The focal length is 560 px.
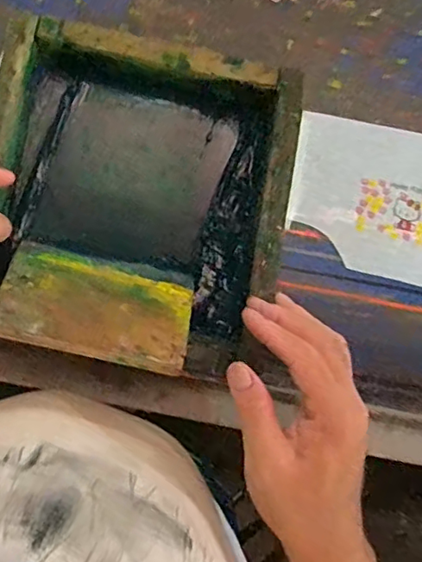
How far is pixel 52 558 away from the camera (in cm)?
29.9

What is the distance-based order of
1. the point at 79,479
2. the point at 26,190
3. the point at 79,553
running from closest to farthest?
1. the point at 79,553
2. the point at 79,479
3. the point at 26,190

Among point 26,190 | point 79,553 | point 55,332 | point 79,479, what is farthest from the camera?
point 26,190

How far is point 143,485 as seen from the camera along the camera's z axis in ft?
1.19

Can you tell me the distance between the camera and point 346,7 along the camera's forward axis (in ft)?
1.71

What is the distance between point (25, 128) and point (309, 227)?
0.26m

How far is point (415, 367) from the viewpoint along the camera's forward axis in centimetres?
53.0

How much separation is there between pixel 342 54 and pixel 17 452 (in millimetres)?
436

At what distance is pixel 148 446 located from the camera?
0.41 m

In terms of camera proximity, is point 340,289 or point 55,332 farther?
point 340,289

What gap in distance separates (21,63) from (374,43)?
32.8 cm

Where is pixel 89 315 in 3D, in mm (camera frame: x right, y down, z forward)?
(-91, 24, 410)

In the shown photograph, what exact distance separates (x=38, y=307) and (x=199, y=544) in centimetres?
18.5

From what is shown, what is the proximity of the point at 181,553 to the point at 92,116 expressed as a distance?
33.9 centimetres

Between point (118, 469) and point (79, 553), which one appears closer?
point (79, 553)

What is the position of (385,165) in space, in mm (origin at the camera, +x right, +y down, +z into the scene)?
(155, -106, 516)

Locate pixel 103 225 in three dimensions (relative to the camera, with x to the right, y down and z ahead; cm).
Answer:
(-9.6, -5.0, 47.9)

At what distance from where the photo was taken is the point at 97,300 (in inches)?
16.62

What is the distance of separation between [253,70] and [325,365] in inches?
9.64

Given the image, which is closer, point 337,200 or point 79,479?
point 79,479

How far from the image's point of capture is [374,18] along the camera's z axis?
1.721 ft

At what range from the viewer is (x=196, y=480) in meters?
0.43

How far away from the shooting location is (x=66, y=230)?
47.3 centimetres
